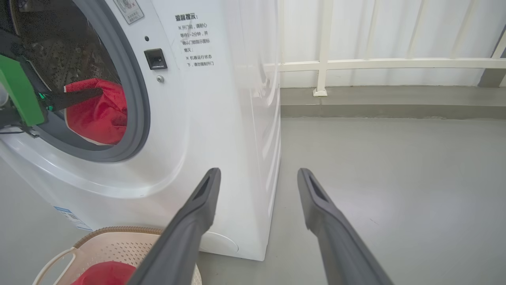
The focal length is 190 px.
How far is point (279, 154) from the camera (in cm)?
74.0
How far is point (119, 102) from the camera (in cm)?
33.1
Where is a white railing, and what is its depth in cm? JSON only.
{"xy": [355, 63], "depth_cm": 97.1}
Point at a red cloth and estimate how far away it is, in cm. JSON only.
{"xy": [99, 114], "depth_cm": 33.3}
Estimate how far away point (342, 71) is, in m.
1.084
